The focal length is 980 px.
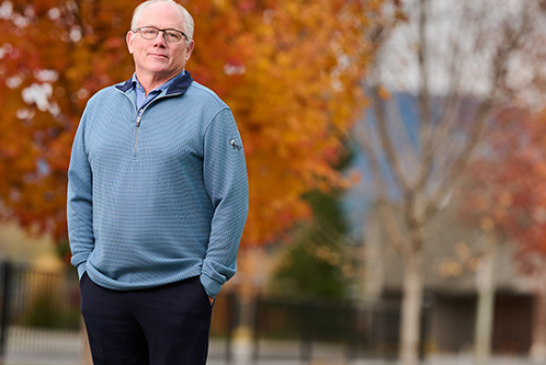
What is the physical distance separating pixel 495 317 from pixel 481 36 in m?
35.0

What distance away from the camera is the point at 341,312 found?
21.8 meters

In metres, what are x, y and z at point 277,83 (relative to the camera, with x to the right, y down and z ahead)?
(0.04, -0.76, 7.52)

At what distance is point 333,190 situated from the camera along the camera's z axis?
3693cm

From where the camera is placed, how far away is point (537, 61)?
612 inches

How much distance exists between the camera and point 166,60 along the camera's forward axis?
3.53 m

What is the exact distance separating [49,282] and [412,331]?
18.5 ft

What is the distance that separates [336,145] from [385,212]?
1280 cm

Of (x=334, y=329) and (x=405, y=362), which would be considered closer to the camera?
(x=405, y=362)

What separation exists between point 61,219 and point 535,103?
1013cm

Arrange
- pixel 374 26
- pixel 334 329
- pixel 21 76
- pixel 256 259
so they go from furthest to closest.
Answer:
pixel 256 259 → pixel 334 329 → pixel 374 26 → pixel 21 76

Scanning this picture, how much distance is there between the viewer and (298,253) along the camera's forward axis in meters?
40.7

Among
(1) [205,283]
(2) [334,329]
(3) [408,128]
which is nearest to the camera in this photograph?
(1) [205,283]

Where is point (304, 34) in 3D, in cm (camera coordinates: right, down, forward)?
(28, -131, 867)

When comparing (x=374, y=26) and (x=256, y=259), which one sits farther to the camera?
(x=256, y=259)

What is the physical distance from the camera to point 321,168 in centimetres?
822

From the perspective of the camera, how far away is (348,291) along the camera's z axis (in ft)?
139

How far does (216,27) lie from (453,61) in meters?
7.86

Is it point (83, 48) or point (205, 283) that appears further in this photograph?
point (83, 48)

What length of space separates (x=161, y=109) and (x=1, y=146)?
13.6 feet

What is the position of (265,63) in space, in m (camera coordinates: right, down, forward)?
(-0.05, -0.90, 7.32)

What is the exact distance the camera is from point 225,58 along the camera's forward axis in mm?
7356

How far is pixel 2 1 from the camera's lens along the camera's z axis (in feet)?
25.3
